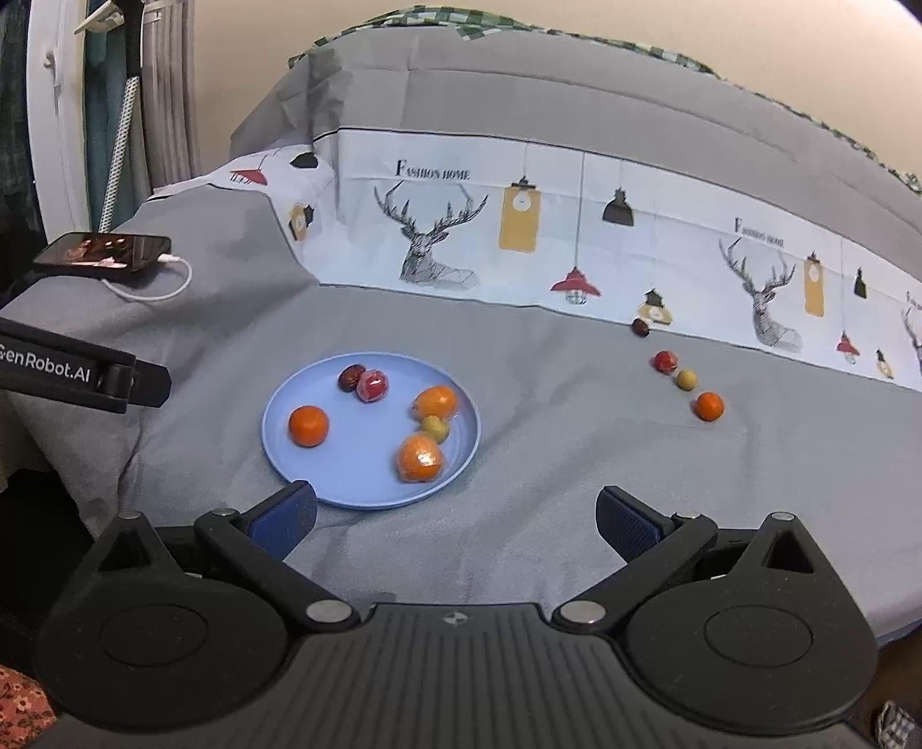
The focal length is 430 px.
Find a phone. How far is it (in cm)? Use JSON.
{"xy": [136, 250], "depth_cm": 32.7}
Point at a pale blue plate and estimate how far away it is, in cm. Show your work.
Position in the image: (350, 472)
Edge pixels: (261, 430), (480, 430)
Size in pixels = 480 - 261 = 219 px
Physical size ≈ 20.3 cm
Distance from the camera = focal length × physical size / size in pixels = 430 × 20.3 / 219 = 39.9 cm
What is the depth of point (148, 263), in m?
0.319
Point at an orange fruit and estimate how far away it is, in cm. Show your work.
Position in the image: (309, 425)
Edge pixels: (308, 405), (308, 446)
Size in pixels = 446 - 405 = 41 px
Physical size ≈ 3.7 cm
Distance from the camera = focal length × physical size / size in pixels = 430 × 3.7 / 41 = 38.8 cm
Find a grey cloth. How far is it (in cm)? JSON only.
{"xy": [574, 407], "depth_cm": 46.4}
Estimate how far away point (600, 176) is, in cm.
65.7
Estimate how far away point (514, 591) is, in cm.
28.8
